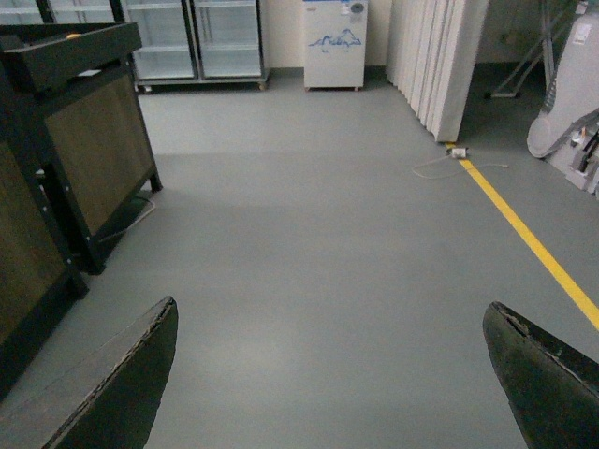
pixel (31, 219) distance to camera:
38.9 inches.
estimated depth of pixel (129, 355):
3.0 inches.
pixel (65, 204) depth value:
44.4 inches.
